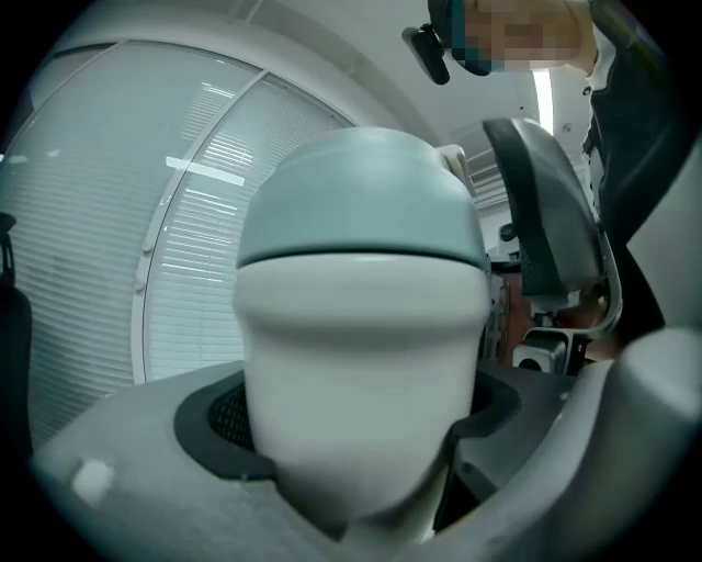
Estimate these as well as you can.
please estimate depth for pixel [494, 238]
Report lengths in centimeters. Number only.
221.9
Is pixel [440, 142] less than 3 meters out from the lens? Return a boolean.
true
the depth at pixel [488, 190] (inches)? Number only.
76.5
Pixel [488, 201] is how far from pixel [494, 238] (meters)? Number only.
0.620
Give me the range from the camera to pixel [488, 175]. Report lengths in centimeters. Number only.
177.9
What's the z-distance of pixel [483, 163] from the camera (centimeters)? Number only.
197.9
